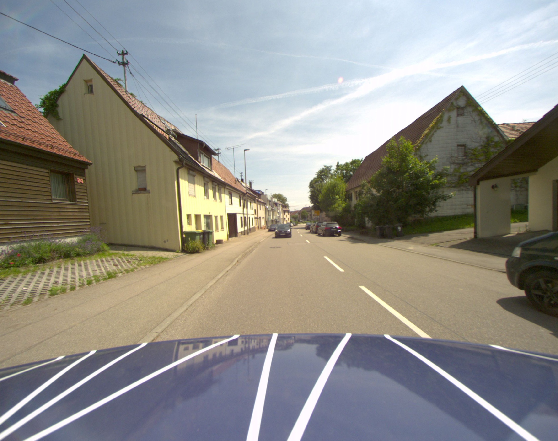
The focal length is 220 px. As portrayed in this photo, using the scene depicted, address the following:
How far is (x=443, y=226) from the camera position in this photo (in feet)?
52.1

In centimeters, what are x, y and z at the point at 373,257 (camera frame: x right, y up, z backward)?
(422, -164, -971)

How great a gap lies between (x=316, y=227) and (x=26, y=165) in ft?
81.1

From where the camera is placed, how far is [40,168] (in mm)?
6786

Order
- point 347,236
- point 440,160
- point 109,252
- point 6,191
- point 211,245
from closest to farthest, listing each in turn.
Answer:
point 6,191
point 109,252
point 211,245
point 440,160
point 347,236

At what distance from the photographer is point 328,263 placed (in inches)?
337

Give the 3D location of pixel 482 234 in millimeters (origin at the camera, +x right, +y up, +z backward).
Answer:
(9836, -684, -10669)

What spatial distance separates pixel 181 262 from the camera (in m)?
8.54

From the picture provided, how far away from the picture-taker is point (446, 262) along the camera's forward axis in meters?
8.22

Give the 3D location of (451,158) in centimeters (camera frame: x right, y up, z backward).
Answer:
(1326, 475, -1709)

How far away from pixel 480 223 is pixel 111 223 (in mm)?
17632

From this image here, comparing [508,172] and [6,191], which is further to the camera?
[508,172]

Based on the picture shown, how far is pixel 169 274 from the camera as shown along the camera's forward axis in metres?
6.56

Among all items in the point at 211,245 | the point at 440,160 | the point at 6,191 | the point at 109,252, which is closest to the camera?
the point at 6,191

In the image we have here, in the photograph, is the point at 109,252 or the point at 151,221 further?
the point at 151,221

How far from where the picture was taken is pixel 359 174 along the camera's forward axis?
107 feet

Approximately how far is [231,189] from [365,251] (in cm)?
1284

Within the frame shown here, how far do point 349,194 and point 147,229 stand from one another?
2706cm

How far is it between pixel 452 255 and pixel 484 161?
514 inches

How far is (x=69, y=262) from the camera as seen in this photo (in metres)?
6.87

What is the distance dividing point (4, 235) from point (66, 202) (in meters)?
2.27

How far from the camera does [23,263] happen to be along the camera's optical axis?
5.75 metres
